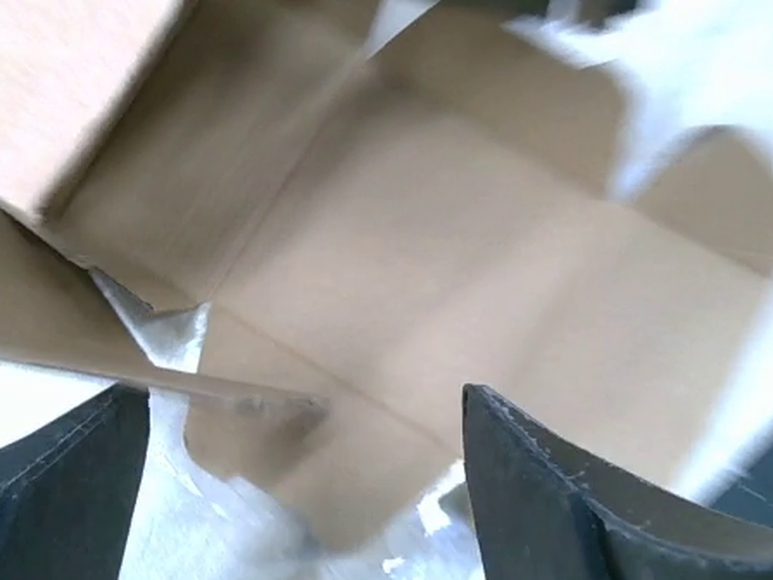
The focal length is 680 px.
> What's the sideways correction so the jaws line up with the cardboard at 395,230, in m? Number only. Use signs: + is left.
-0.028
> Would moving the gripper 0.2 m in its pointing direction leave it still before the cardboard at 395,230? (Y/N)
N
